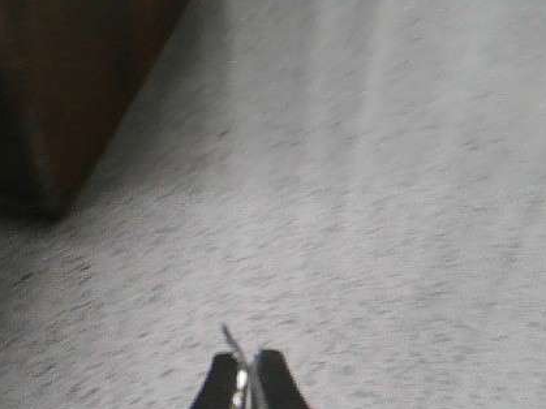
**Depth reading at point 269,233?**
approx. 12.6 inches

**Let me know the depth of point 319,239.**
approx. 12.5 inches

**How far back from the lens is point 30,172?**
approx. 11.7 inches

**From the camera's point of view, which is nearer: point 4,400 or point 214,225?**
point 4,400

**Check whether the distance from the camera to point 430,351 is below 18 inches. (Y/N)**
Y

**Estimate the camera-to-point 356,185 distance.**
approx. 13.6 inches

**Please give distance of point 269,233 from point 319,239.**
approx. 1.0 inches

